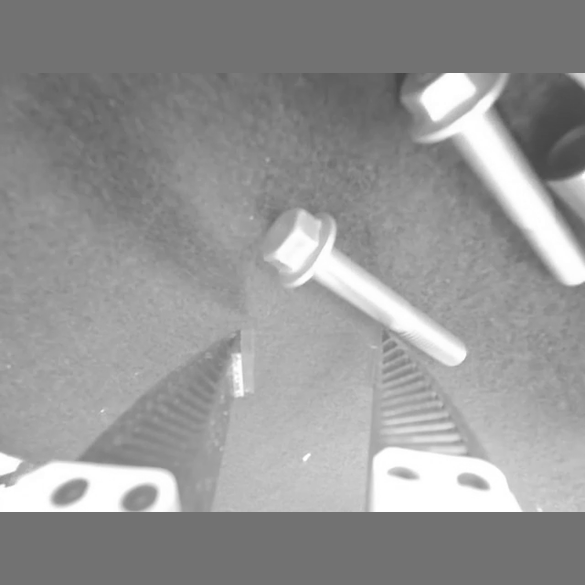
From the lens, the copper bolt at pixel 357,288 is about 4.7 inches away.
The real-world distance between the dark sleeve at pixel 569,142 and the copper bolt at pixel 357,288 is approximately 2.4 inches.
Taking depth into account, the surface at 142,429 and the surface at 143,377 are 3.1 inches apart.
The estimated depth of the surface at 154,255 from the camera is 5.1 inches.
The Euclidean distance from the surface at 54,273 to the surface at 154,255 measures 1.5 inches.
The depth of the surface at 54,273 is 5.5 inches.
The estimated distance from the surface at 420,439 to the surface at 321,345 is 2.3 inches.
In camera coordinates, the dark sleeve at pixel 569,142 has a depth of 3.9 inches.
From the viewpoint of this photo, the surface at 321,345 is 5.6 inches away.
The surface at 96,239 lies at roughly 5.1 inches from the camera.
